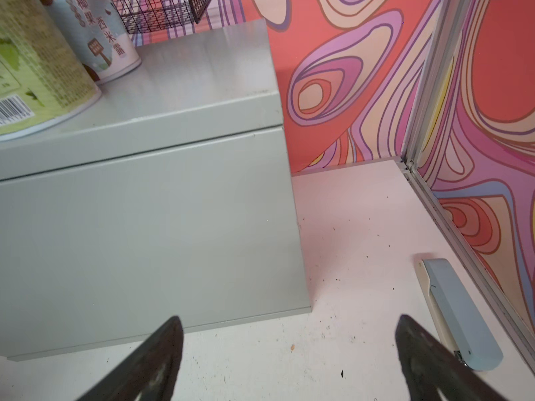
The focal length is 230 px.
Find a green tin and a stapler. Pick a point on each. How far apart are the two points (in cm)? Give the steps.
Green tin: at (29, 70), depth ≈ 13.1 cm
Stapler: at (461, 312), depth ≈ 29.8 cm
Offset across the image ≈ 43.8 cm
Depth offset = 29.8 − 13.1 = 16.7 cm
Total distance = √(offset across the image² + depth offset²) = √(43.8² + 16.7²) = 46.9 cm
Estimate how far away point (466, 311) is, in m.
0.297
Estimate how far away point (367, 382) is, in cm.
31.4
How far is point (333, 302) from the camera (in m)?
0.387
